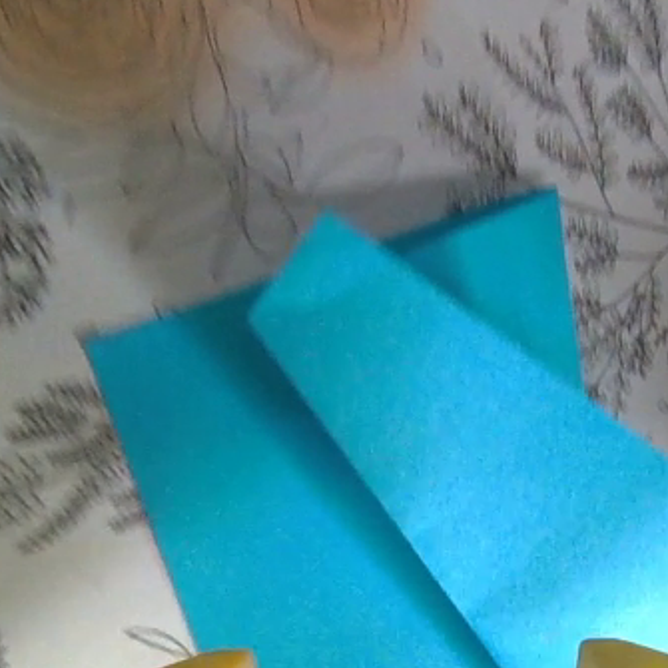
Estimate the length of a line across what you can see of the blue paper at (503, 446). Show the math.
Actual size ≈ 3.6 cm
Opposite edges: (399, 528), (576, 389)
Size in pixels = √((576 - 399)² + (528 - 389)²) = 225 px
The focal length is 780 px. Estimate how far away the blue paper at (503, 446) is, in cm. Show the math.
Depth = focal length × actual size / size in pixels = 780 × 3.6 / 225 = 12.5 cm
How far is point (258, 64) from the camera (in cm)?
11.5
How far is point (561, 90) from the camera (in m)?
0.158
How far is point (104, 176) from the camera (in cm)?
10.4
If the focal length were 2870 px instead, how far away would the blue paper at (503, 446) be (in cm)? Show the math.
Depth = focal length × actual size / size in pixels = 2870 × 3.6 / 225 = 45.9 cm
